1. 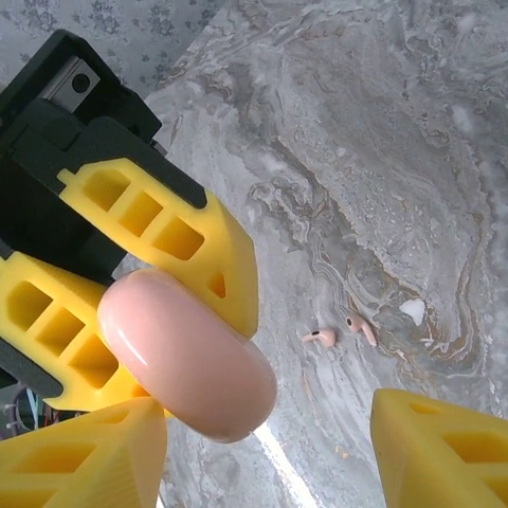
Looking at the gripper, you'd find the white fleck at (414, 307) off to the right in this shot.
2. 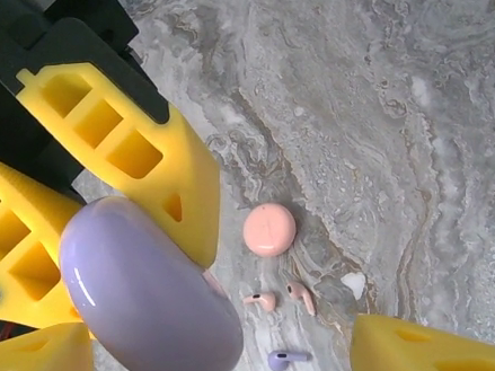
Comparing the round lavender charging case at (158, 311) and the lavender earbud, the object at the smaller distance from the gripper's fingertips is the round lavender charging case.
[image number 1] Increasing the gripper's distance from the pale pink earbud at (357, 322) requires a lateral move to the left.
